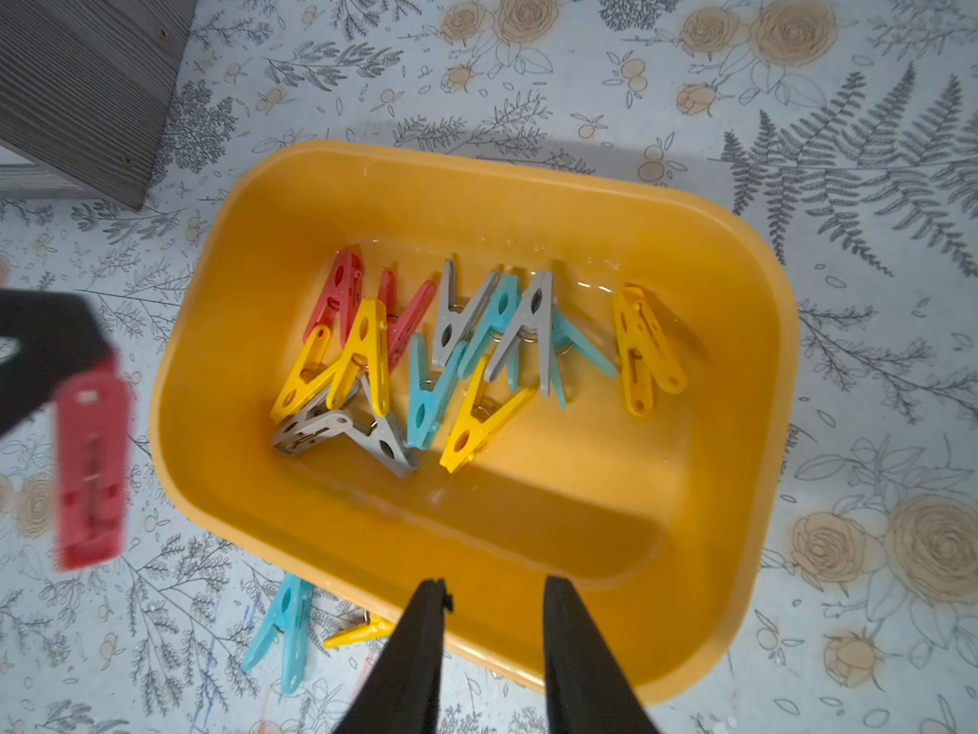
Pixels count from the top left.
If the yellow clothespin at pixel (643,345) were nudged slightly to the left from the camera's view, would the yellow clothespin at pixel (643,345) and the red clothespin at pixel (341,289) end up closer together or further apart?
closer together
Which direction, right or left, should a viewer glance to move from the yellow clothespin at pixel (643,345) over to the red clothespin at pixel (341,289) in this picture?
left
